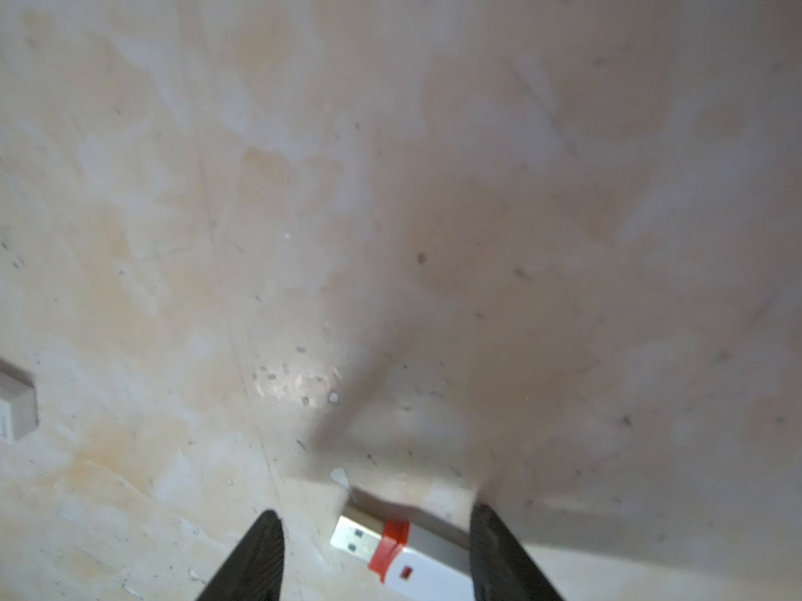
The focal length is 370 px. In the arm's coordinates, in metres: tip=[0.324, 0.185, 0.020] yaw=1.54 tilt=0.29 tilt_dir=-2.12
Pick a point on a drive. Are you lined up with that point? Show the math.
Drive: at (422, 562)
Where the gripper would land: (388, 496)
Offset right in the picture ≈ 0.012 m
Offset up in the picture ≈ -0.017 m
Picture right, in the arm's axes = (cos(yaw), sin(yaw)) = (cos(1.54), sin(1.54)) = (0.031, 1.000)
Picture up, in the arm's axes = (-sin(yaw), cos(yaw)) = (-1.000, 0.031)
Move = offset right × picture right + offset up × picture up = 0.012 × (0.031, 1.000) + (-0.017) × (-1.000, 0.031) = (0.017, 0.011) m
Goal = tip + move = (0.324, 0.185) + (0.017, 0.011) = (0.341, 0.196) m
Distance to move = √(0.017² + 0.011²) = 0.02025 m
Lined up (within 0.02 m)? 0.02025 ≥ 0.02, so no
